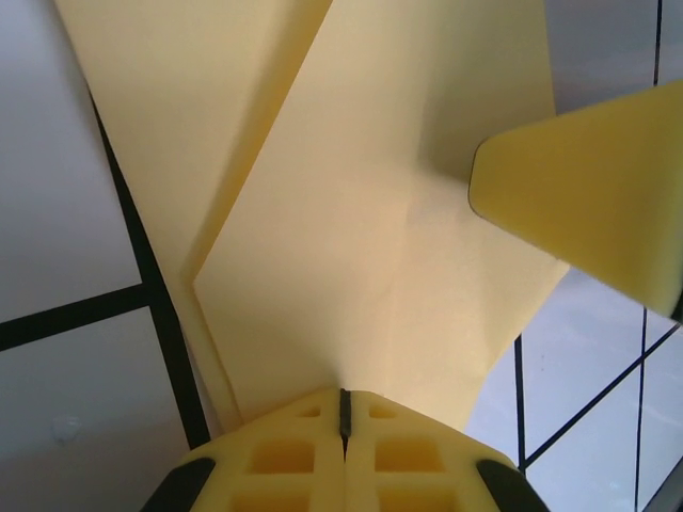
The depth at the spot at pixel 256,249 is 7.9cm.
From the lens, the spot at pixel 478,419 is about 13.0cm away.
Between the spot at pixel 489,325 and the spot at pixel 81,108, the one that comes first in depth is the spot at pixel 81,108.
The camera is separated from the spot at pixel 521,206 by 7.8cm.
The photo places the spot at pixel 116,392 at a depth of 7.0cm.
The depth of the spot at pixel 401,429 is 7.3cm.
